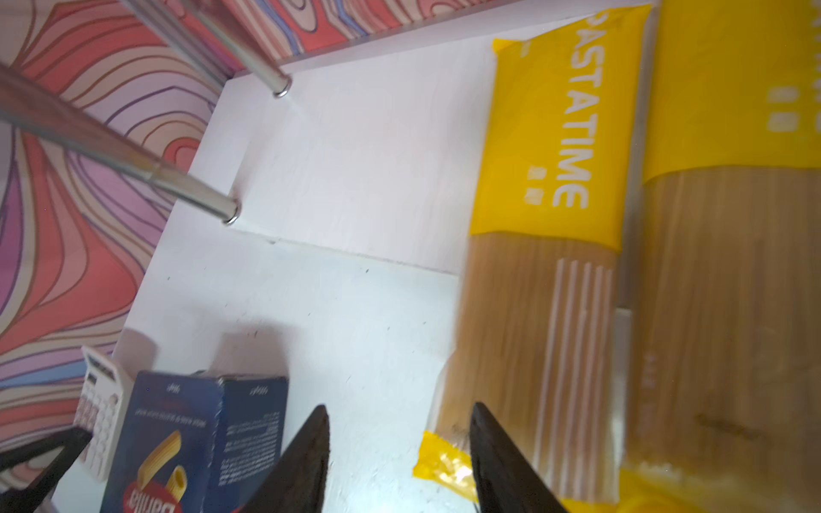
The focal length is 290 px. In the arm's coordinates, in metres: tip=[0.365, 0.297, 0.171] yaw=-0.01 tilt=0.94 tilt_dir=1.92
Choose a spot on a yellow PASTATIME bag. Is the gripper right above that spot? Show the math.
Yellow PASTATIME bag: pixel (560, 129)
Going straight down, the gripper lands at: (445, 405)
Gap right in the picture ≈ 0.081 m
Gap up in the picture ≈ 0.136 m
Picture right, in the arm's axes = (cos(yaw), sin(yaw)) = (cos(-0.01), sin(-0.01)) = (1.000, -0.010)
Picture up, in the arm's axes = (-sin(yaw), cos(yaw)) = (0.010, 1.000)
Move = gap right × picture right + gap up × picture up = 0.081 × (1.000, -0.010) + 0.136 × (0.010, 1.000) = (0.082, 0.135) m
Goal = tip + move = (0.365, 0.297) + (0.082, 0.135) = (0.447, 0.432) m
Length of the move = √(0.082² + 0.135²) = 0.158 m
Lined up (within 0.02 m)? 0.158 ≥ 0.02, so no
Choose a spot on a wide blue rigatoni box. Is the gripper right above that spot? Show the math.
Wide blue rigatoni box: pixel (201, 437)
Going straight down, the gripper lands at: (445, 405)
Gap right in the picture ≈ -0.211 m
Gap up in the picture ≈ -0.028 m
Picture right, in the arm's axes = (cos(yaw), sin(yaw)) = (cos(-0.01), sin(-0.01)) = (1.000, -0.010)
Picture up, in the arm's axes = (-sin(yaw), cos(yaw)) = (0.010, 1.000)
Move = gap right × picture right + gap up × picture up = -0.211 × (1.000, -0.010) + (-0.028) × (0.010, 1.000) = (-0.211, -0.026) m
Goal = tip + move = (0.365, 0.297) + (-0.211, -0.026) = (0.154, 0.271) m
Length of the move = √((-0.211)² + (-0.026)²) = 0.213 m
Lined up (within 0.02 m)? 0.213 ≥ 0.02, so no
